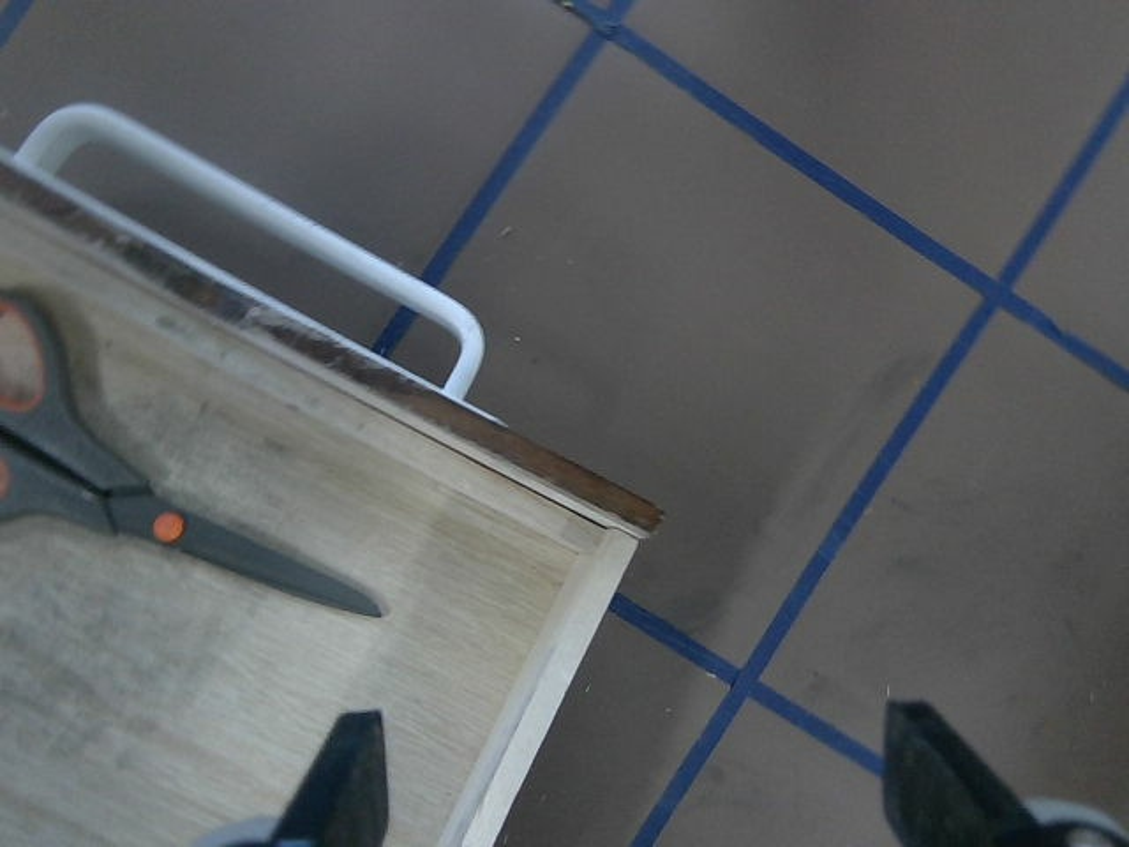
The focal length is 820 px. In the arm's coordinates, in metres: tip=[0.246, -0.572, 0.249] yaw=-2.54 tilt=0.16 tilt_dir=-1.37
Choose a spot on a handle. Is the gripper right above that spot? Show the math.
Handle: at (80, 124)
Going straight down, the gripper lands at: (588, 620)
Gap right in the image ≈ -0.164 m
Gap up in the image ≈ 0.164 m
Image right, in the arm's axes = (cos(yaw), sin(yaw)) = (cos(-2.54), sin(-2.54)) = (-0.824, -0.566)
Image up, in the arm's axes = (-sin(yaw), cos(yaw)) = (0.566, -0.824)
Move = gap right * image right + gap up * image up = -0.164 * (-0.824, -0.566) + 0.164 * (0.566, -0.824) = (0.228, -0.042) m
New position = tip + move = (0.246, -0.572) + (0.228, -0.042) = (0.474, -0.614) m
Length of the move = sqrt(0.228^2 + (-0.042)^2) = 0.232 m
Lined up (within 0.02 m)? 0.232 >= 0.02, so no
